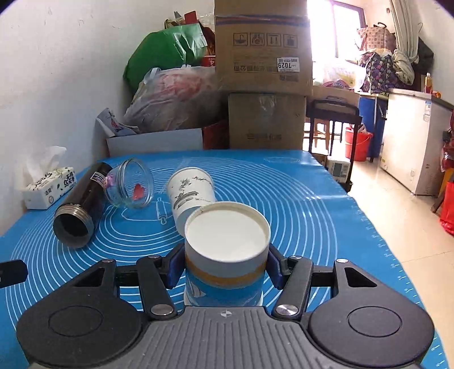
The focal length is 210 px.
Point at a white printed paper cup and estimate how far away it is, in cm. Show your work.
Location: (191, 186)
Opposite edges: (171, 205), (214, 194)
Size in the image = √((214 - 171)² + (205 - 194)²) = 44 px
Actual size ≈ 5.5 cm
Distance from the camera = focal length × actual size / size in the image = 210 × 5.5 / 44 = 26.2 cm
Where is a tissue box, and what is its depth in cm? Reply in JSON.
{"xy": [48, 185], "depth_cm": 34.0}
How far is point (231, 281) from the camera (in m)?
0.101
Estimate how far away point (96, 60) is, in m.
0.533
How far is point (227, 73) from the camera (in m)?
0.499
